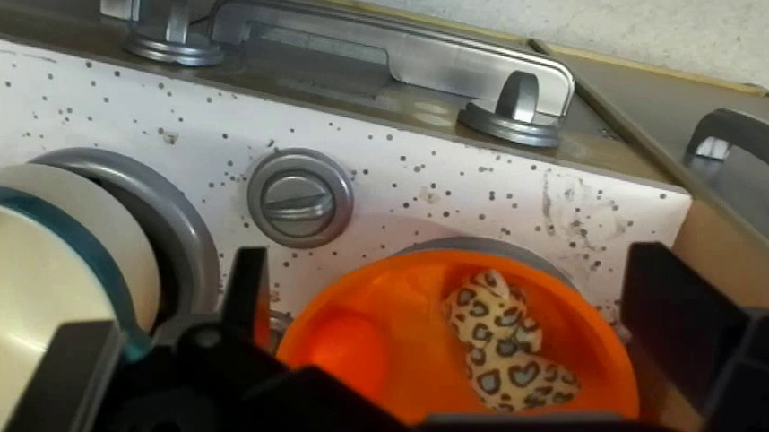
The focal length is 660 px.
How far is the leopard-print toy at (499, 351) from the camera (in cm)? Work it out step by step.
True size ≈ 3.7 cm
Endpoints: (468, 370), (540, 327)
Apparent size = √((540 − 468)² + (370 − 327)²) = 84 px
Depth = focal length × true size / apparent size = 660 × 3.7 / 84 = 29.1 cm
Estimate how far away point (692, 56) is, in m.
0.826
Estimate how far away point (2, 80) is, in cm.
33.7
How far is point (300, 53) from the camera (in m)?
0.430
